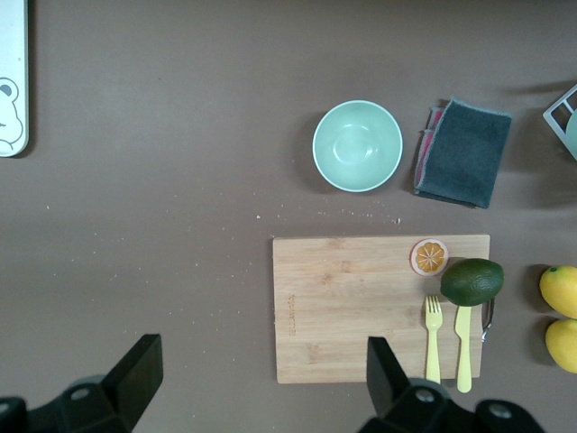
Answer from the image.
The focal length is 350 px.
What's the camera's distance to the point at (422,409)? Measure in centimetres. Roughly is fine.
10 cm.
Estimate the distance between the camera and the point at (558,392). Measure in centimetres. Roughly is fine.
58 cm.
How far is the point at (255,56) from the point at (19,217)? Measure in centimetres. Roughly is fine.
43 cm.
Depth-wise, which is further back, the point at (333,410) or the point at (41,83)?
The point at (333,410).
What depth would a depth sensor at the camera report for the point at (19,217)? Measure in centimetres. Roughly is fine.
53 cm.
From the camera, how far is the point at (425,91)? Measure in centimetres. Roughly is fine.
50 cm.
If you measured straight from the point at (425,91) to the point at (333,410) with a ruler, what would you get? Measure in centimetres. Roughly is fine.
53 cm.
Tell me how far into the scene the point at (255,56) sits, measured from the camera. Measure in centimetres. Roughly is fine.
50 cm.
